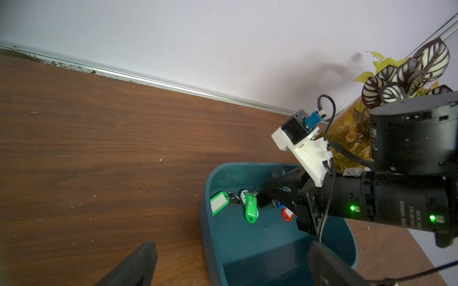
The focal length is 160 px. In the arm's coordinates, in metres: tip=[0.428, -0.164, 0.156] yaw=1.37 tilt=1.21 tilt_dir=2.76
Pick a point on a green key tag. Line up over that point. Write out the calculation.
Green key tag: at (248, 199)
Where the gripper would land: (178, 273)
Error right in the image ≈ 0.097 m
Error up in the image ≈ 0.100 m
Image right, in the arm's axes = (cos(yaw), sin(yaw)) = (cos(1.37), sin(1.37)) = (0.199, 0.980)
Image up, in the arm's axes = (-sin(yaw), cos(yaw)) = (-0.980, 0.199)
Move = error right × image right + error up × image up = 0.097 × (0.199, 0.980) + 0.100 × (-0.980, 0.199) = (-0.079, 0.115) m
New position = tip + move = (0.428, -0.164) + (-0.079, 0.115) = (0.349, -0.049) m
Length of the move = √((-0.079)² + 0.115²) = 0.140 m
Lined up already (within 0.02 m)? 0.140 ≥ 0.02, so no
